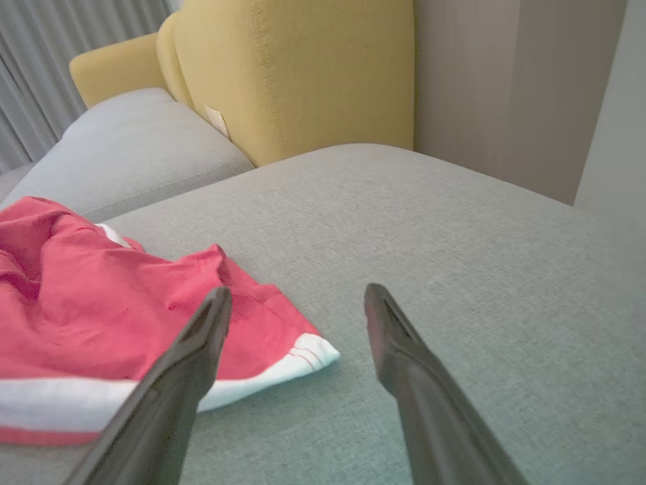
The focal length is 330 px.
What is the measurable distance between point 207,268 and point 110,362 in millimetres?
83

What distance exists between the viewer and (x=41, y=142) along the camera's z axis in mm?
2892

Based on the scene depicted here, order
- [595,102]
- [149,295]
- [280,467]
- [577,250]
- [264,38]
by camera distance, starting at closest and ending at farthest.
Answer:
[280,467], [149,295], [577,250], [264,38], [595,102]

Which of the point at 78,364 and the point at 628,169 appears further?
the point at 628,169

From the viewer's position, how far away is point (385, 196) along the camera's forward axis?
32.0cm

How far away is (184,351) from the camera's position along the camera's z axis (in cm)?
7.6

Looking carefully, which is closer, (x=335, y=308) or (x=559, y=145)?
(x=335, y=308)

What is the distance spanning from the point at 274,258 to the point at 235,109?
1.811 ft

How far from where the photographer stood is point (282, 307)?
0.662 feet

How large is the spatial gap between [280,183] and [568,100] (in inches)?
20.86

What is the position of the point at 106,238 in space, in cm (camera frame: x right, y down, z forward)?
(-16.0, -0.3, 23.3)

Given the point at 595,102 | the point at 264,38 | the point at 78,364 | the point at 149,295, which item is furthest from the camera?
the point at 595,102

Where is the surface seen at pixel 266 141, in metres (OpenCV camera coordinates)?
(-0.106, -0.185, 0.621)

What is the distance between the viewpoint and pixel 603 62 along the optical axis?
1.956 ft

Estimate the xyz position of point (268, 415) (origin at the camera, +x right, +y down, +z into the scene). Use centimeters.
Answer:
(-2.6, 8.5, 15.4)

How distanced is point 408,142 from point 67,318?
2.152ft

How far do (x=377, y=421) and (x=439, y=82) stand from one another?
2.040 feet

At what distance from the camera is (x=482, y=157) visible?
0.61m

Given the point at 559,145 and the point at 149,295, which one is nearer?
the point at 149,295

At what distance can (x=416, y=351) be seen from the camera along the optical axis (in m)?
0.08

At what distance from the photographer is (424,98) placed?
66.2 centimetres

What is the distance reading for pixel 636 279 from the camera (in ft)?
0.68

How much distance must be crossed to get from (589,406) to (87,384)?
234mm
